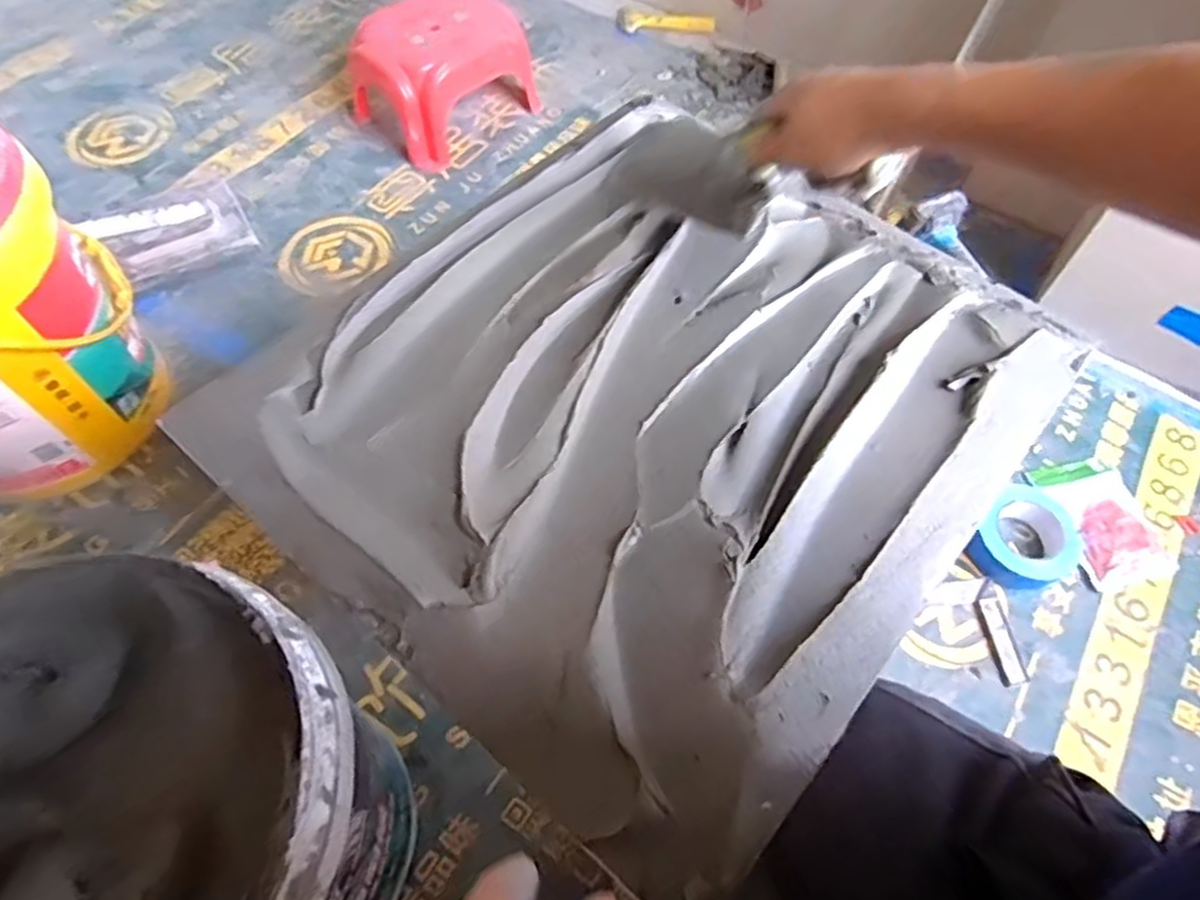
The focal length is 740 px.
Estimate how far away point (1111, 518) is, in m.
0.945
